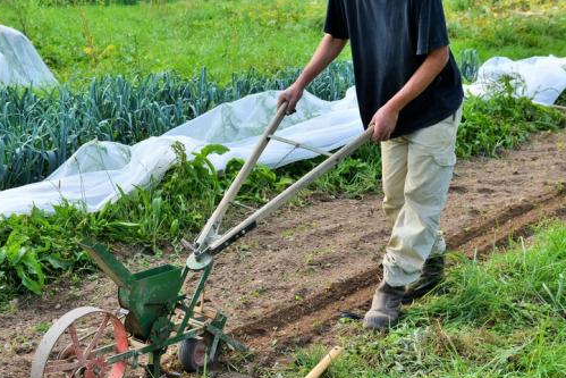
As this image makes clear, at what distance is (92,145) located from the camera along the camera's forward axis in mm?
5087

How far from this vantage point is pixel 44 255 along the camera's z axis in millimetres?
4282

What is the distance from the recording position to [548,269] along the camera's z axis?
400 cm

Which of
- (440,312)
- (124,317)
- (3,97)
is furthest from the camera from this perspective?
(3,97)

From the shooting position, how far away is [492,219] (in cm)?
520

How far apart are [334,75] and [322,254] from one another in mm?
3189

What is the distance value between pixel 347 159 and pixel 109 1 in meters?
9.55

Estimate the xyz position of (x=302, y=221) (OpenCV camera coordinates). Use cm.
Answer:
(12, 21, 519)

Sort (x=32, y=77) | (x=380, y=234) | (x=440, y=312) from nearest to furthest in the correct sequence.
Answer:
(x=440, y=312) → (x=380, y=234) → (x=32, y=77)

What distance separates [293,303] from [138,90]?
9.10 ft

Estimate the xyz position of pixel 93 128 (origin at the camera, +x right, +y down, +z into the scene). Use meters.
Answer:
(-1.34, -0.43, 5.66)

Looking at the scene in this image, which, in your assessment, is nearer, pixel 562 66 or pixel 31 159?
pixel 31 159

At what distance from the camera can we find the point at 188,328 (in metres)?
3.38

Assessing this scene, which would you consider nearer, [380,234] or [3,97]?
[380,234]

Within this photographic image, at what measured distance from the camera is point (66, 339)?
3.81m

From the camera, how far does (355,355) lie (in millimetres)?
3459

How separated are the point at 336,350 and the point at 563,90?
5803mm

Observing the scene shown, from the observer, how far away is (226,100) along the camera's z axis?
6.52 meters

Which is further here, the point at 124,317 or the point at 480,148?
the point at 480,148

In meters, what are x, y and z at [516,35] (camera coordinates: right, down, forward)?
(3.30, -2.16, 11.26)

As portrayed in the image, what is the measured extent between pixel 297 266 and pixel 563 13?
1027cm

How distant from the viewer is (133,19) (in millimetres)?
11759

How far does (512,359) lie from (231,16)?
9.90 m
